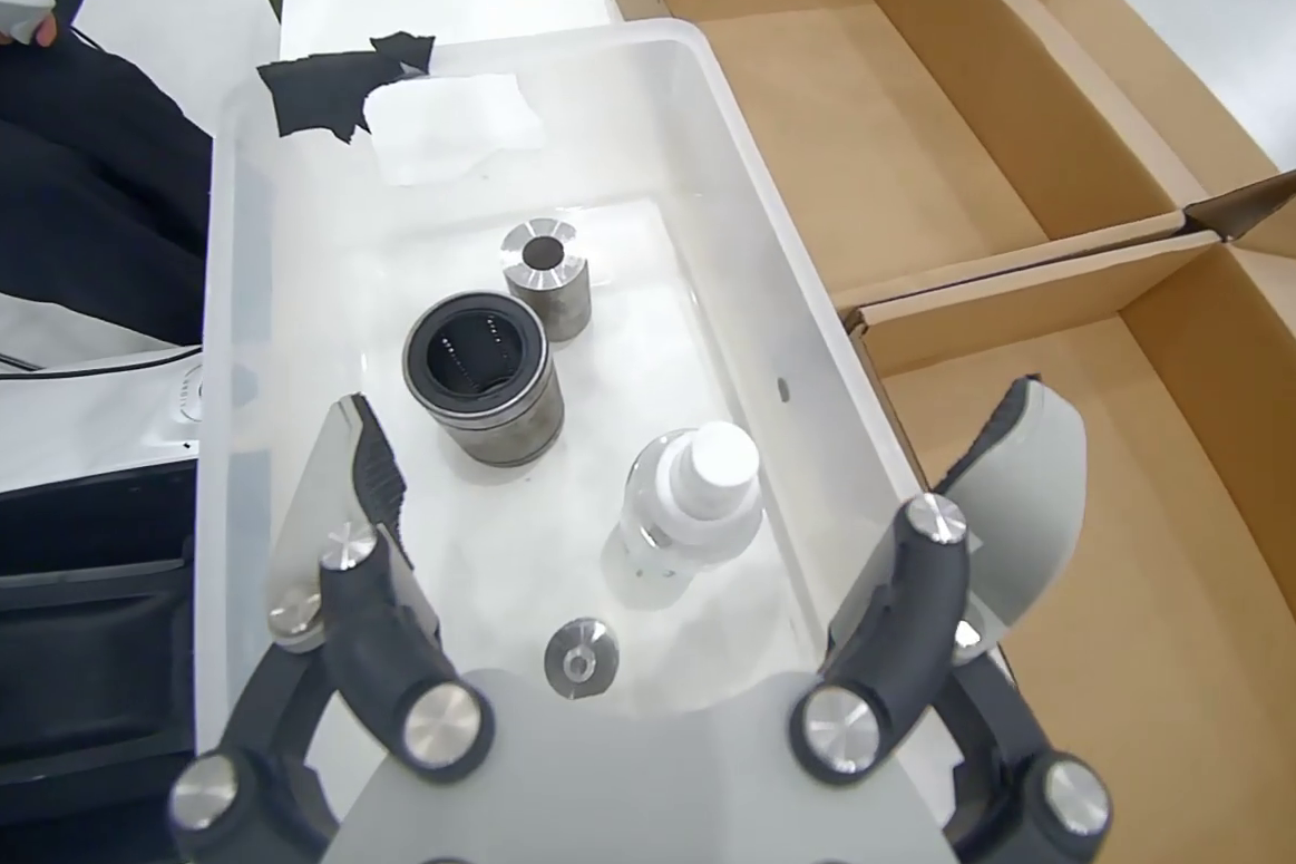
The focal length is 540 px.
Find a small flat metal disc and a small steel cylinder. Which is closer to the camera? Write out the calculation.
Small flat metal disc: pixel (581, 657), depth ≈ 17.4 cm
Small steel cylinder: pixel (547, 275), depth ≈ 22.9 cm
Depths: 17.4 < 22.9
Answer: small flat metal disc
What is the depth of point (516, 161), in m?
0.27
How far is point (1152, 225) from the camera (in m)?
0.24
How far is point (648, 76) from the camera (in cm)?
24.4
